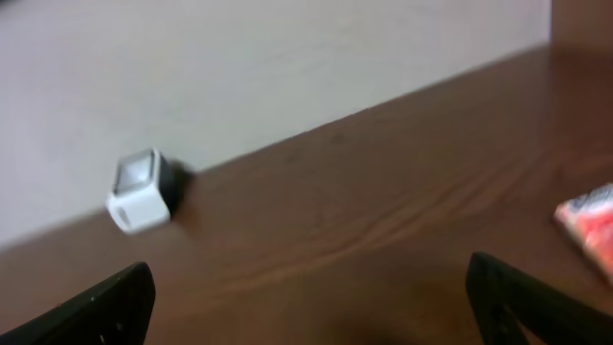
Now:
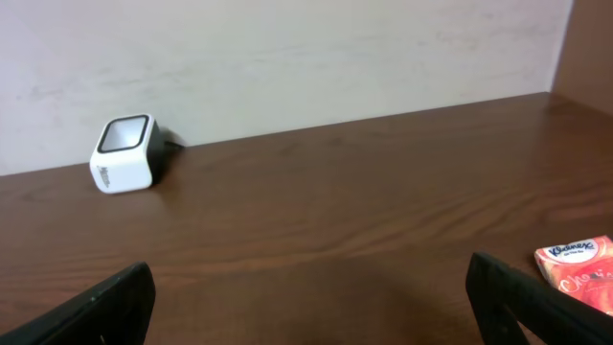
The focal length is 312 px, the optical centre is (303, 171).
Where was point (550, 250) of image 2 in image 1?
[572, 203]
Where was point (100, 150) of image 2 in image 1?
[115, 192]
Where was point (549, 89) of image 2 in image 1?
[547, 36]
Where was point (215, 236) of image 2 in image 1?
[238, 253]
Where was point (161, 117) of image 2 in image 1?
[166, 148]
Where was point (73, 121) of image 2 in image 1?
[86, 170]
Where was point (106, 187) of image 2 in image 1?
[128, 227]
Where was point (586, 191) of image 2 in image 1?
[602, 135]
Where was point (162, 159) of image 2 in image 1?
[175, 189]
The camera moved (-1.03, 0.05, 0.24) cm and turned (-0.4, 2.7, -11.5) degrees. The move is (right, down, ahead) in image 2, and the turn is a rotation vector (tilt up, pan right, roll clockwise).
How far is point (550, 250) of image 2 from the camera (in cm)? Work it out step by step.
Same point in image 1: (572, 203)
Lens distortion: small
Without the rotation = (572, 203) rotated by (0.4, -2.7, 11.5) degrees = (536, 249)
Parallax in x = 536 - 550 = -14 px
Pixels from centre = 536 - 303 = 233 px
Depth = (focal length × move right - pixels from centre × move ahead) / parallax = (312 × (-1.03) - 233 × 0.24) / (-14) = (-321.36 - 55.92) / (-14) = -377.28 / (-14) = 26.9 cm
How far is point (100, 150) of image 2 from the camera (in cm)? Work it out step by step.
Same point in image 1: (115, 192)
Lens distortion: small
Without the rotation = (115, 192) rotated by (0.4, -2.7, 11.5) degrees = (94, 150)
Parallax in x = 94 - 100 = -6 px, too small to triangulate
Depth by eye ≈ 47.8 cm
